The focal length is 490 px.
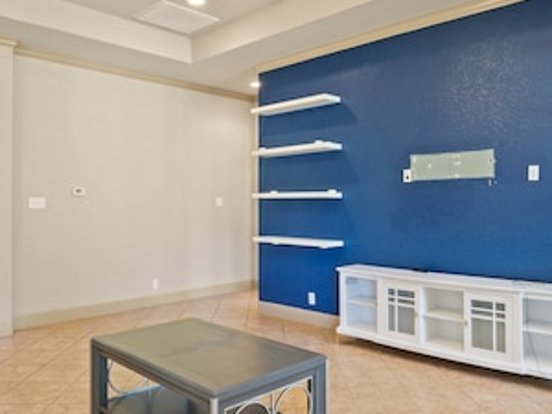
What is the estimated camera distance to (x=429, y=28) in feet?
14.1

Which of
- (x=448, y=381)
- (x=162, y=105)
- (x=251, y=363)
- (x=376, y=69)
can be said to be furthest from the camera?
(x=162, y=105)

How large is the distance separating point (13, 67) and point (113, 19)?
114 cm

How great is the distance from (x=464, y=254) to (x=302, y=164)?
2.02 metres

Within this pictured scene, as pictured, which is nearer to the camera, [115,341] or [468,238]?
[115,341]

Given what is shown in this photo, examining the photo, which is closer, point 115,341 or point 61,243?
point 115,341

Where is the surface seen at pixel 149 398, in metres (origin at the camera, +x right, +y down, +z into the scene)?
(-0.79, 1.19, 3.08)

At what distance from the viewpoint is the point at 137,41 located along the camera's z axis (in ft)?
16.6

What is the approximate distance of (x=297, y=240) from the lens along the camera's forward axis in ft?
16.9

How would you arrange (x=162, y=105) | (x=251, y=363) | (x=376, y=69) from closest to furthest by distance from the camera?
1. (x=251, y=363)
2. (x=376, y=69)
3. (x=162, y=105)

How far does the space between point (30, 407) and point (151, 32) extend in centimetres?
378

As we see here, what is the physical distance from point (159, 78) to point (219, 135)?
1221 mm

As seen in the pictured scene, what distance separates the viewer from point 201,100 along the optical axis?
21.9 ft

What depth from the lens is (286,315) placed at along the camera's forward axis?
557 centimetres

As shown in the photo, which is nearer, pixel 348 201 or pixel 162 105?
pixel 348 201

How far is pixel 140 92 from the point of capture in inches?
235

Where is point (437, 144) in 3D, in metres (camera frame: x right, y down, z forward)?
(1.42, -0.56, 4.31)

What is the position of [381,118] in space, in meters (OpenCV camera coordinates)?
(1.02, -0.86, 4.69)

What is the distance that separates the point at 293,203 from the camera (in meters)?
5.55

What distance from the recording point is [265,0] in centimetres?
455

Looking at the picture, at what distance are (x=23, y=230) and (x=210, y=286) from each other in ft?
8.54

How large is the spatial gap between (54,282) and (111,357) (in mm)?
2890

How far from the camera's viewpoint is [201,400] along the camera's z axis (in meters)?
2.19
